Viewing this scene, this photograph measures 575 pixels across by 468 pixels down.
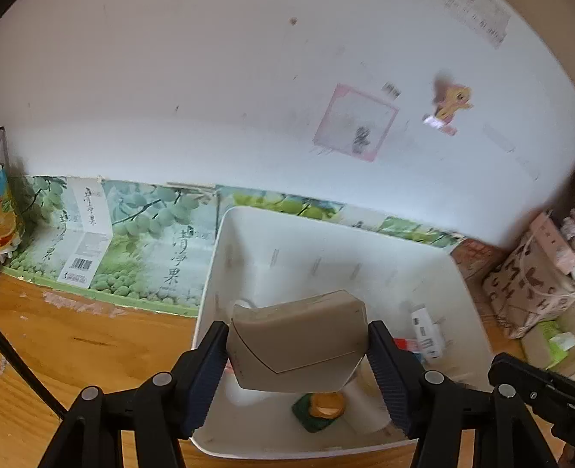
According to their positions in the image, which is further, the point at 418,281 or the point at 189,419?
the point at 418,281

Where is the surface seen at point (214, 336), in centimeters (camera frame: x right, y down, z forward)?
(-2.9, 4.0, 9.7)

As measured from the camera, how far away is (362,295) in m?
0.355

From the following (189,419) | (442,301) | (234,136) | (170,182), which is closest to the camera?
(189,419)

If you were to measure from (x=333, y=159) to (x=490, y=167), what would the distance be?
0.230m

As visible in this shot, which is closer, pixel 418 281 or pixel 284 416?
pixel 284 416

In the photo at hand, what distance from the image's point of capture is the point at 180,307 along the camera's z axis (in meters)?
0.279

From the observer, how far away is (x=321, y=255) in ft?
1.121

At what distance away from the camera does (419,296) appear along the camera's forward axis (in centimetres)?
36.9

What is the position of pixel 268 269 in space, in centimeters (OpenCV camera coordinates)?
(-2.5, 4.7, 34.8)

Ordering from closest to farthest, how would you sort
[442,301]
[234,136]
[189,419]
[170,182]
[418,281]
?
[189,419], [234,136], [170,182], [442,301], [418,281]

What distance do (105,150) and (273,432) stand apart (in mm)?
352

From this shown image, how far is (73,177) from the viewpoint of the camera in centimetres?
25.9

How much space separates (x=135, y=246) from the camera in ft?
1.062

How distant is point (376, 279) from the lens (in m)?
0.373

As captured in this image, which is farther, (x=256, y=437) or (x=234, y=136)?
(x=234, y=136)

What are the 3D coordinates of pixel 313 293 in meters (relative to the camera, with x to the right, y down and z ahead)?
(0.033, 0.077, 0.336)

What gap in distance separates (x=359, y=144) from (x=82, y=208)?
37.2cm

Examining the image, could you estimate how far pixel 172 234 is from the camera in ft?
1.100

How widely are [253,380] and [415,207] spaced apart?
0.309 metres

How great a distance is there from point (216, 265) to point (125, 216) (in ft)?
0.568

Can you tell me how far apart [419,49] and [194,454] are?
0.441 meters

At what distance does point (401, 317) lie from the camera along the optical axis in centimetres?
34.2
